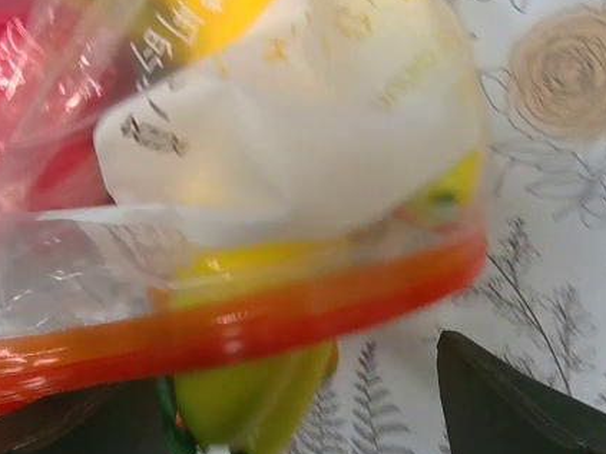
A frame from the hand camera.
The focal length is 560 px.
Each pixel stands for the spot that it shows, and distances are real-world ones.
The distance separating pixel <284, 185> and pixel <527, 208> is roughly 9.8 cm.
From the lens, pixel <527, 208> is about 17.8 cm away.
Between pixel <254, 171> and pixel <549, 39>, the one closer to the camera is pixel <254, 171>.
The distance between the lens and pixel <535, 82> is 17.7 cm.
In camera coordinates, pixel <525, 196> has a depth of 17.8 cm.
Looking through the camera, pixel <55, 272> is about 11.4 cm away.
